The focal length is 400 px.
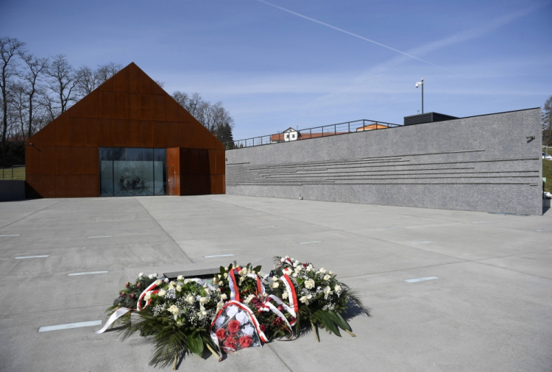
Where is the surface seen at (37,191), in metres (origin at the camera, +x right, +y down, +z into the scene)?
(-18.59, 0.43, 31.20)

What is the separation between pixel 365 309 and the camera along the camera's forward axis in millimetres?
5004

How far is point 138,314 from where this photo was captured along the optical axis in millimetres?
4465

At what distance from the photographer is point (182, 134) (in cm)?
3516

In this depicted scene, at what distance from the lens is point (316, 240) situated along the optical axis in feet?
33.2

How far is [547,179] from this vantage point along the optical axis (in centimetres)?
3731

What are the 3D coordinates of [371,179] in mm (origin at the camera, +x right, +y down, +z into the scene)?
(5505, -361, 23078)

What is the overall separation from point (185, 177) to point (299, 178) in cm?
1096

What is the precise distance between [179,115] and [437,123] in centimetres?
2272

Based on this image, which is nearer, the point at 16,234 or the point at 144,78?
the point at 16,234

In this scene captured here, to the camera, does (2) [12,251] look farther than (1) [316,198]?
No

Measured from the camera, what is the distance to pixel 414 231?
38.4 ft

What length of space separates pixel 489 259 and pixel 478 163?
11.3 m

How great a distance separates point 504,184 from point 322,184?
11.9 metres

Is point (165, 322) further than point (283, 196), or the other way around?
point (283, 196)

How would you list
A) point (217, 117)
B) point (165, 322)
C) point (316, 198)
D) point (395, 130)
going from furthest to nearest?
point (217, 117), point (316, 198), point (395, 130), point (165, 322)

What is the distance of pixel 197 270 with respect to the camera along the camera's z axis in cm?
581

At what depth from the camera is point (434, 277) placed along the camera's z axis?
21.2ft

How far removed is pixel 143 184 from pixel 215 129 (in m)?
39.1

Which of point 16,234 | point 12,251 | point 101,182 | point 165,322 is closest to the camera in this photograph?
point 165,322

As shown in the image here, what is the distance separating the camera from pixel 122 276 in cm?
667

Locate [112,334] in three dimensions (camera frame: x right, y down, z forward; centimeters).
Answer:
(-175, 159, 427)

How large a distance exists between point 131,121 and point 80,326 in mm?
31305
